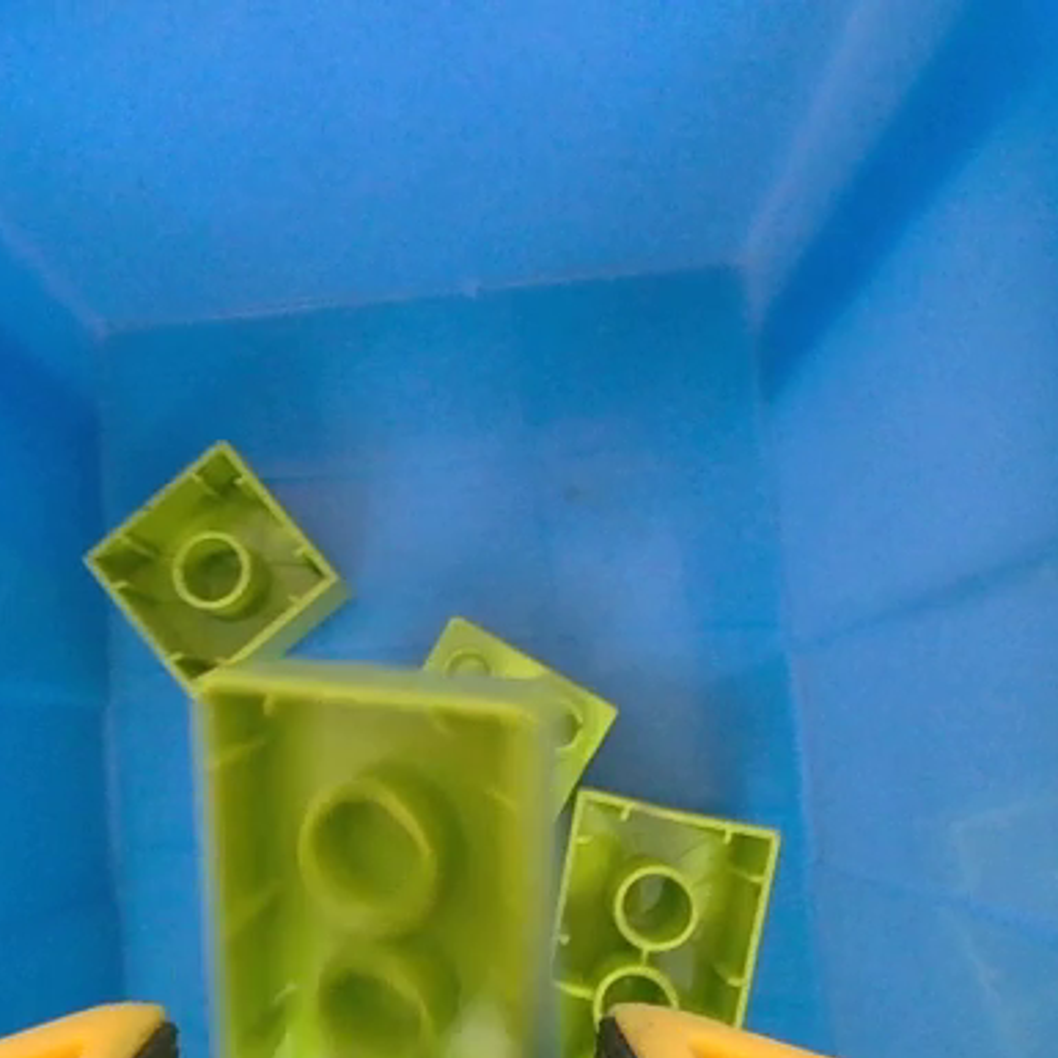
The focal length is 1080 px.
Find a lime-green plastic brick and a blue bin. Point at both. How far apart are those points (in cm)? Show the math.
Lime-green plastic brick: pixel (212, 570), depth: about 18.7 cm
Blue bin: pixel (768, 355), depth: about 19.2 cm
Difference in the image plane: about 10.6 cm
Depth difference = 19.2 - 18.7 = 0.5 cm
Straight-line distance = sqrt(difference in the image plane^2 + depth difference^2) = sqrt(10.6^2 + 0.5^2) = 10.6 cm
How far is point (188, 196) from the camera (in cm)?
16.4
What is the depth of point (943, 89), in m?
0.117
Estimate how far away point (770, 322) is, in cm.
18.9
